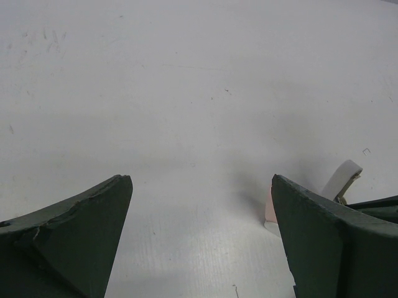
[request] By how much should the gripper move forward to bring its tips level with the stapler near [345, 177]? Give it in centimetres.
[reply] The stapler near [345, 177]: 5.7 cm.
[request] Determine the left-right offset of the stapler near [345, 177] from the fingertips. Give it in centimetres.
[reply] Probably 14.7 cm right.
